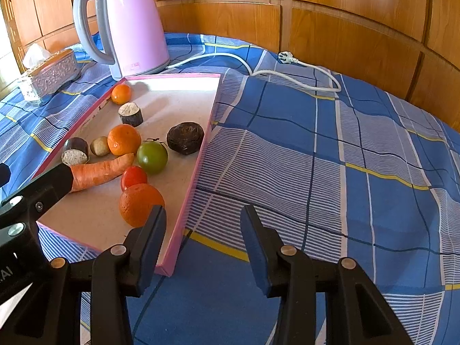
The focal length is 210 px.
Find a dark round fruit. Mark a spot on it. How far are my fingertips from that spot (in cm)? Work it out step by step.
Where the fingertips would meet: at (204, 210), depth: about 12.9 cm
Dark round fruit: at (185, 138), depth: about 22.7 cm
Ahead = object depth - fingertip depth = 22.7 - 12.9 = 9.8 cm
Right of the fingertips: about -1.9 cm
Down from the fingertips: about -5.2 cm
Straight-line distance = sqrt(ahead^2 + right^2 + down^2) = sqrt(9.8^2 + (-1.9)^2 + (-5.2)^2) = 11.3 cm
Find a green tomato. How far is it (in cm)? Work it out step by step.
Pixel: (151, 153)
Edges: (141, 144), (163, 167)
Size in pixels = sqrt((163 - 141)^2 + (167 - 144)^2) = 32 px
True size: about 3.3 cm
Depth = focal length * true size / size in pixels = 210 * 3.3 / 32 = 21.7 cm
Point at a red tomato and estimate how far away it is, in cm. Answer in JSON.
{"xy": [134, 175], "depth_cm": 19.3}
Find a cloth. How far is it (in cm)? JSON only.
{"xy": [356, 173], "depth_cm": 20.8}
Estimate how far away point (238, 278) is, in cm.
14.1
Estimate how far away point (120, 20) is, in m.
0.327
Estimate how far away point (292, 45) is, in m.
0.438
